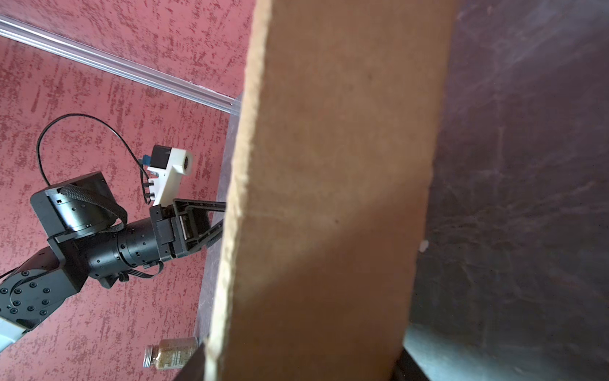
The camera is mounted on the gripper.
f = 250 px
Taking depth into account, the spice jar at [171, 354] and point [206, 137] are 56 cm apart.
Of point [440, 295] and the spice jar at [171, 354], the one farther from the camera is the spice jar at [171, 354].
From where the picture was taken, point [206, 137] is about 77 cm away.
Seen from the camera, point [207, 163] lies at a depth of 77 cm.
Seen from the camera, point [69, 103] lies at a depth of 60 cm.
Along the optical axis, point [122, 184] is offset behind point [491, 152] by 52 cm.
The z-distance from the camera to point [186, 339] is 62 cm.
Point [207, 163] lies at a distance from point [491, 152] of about 76 cm.
